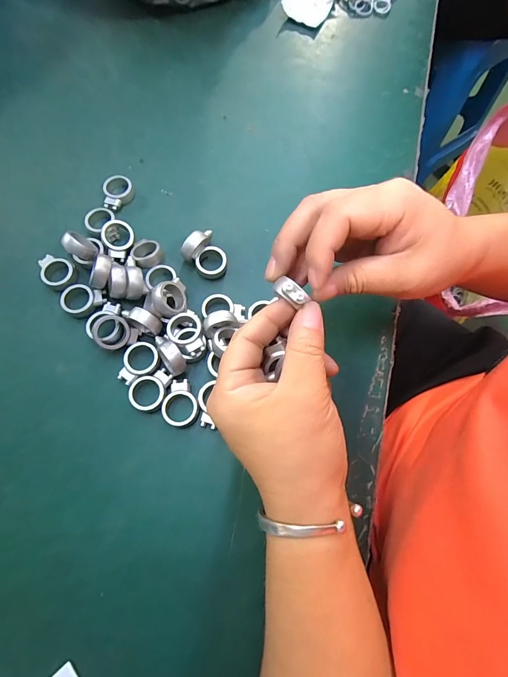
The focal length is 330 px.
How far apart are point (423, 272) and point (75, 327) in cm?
25.0

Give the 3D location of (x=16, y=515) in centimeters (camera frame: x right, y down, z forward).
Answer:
(-16.0, 11.9, 22.5)

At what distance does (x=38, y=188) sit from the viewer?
30.9 cm

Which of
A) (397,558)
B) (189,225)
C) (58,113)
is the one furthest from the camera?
(58,113)

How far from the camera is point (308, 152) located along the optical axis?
1.081 feet

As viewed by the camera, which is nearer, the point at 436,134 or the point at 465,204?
the point at 465,204

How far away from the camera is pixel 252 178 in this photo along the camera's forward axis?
322 mm

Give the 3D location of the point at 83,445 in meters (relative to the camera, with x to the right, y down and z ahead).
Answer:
(-0.123, 0.077, 0.240)

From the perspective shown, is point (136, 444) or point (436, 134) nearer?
point (136, 444)

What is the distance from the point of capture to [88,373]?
25.4 centimetres

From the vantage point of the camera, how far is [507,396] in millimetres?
196

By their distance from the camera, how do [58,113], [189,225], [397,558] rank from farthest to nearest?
[58,113] → [189,225] → [397,558]

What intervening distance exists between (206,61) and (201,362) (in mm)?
335

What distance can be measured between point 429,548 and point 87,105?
472 millimetres

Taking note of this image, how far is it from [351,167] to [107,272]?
0.248 m

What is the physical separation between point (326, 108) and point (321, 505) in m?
0.373

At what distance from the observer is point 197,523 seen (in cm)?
22.6

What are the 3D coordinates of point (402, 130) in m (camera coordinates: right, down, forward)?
(0.152, -0.213, 0.342)

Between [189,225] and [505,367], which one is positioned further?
[189,225]

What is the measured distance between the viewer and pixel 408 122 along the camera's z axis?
1.137 feet

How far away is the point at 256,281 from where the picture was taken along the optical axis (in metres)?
0.286

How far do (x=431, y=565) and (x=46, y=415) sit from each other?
258mm

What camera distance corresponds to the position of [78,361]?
0.256 metres
